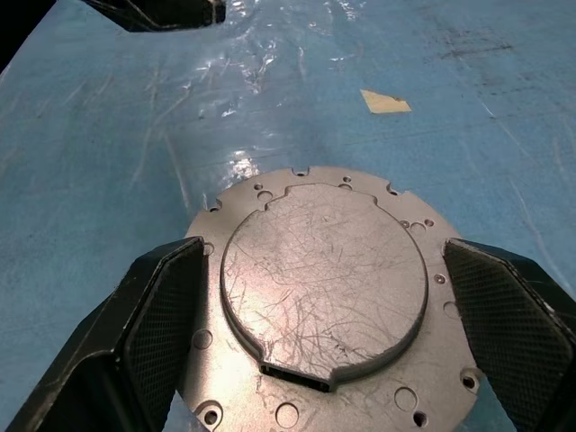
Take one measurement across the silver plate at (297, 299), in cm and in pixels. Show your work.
Real size ≈ 6.5 cm
Endpoints: (203, 299), (454, 299)
Size in the image = 454 - 203 = 251 px
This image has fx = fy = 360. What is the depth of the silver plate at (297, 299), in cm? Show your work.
Distance = focal length * real size / size in the image = 360 * 6.5 / 251 = 9.3 cm
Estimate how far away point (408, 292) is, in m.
0.09
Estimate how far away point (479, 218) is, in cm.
16.2
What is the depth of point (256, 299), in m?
0.09
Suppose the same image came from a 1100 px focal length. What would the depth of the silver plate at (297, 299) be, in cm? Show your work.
Distance = focal length * real size / size in the image = 1100 * 6.5 / 251 = 28.5 cm
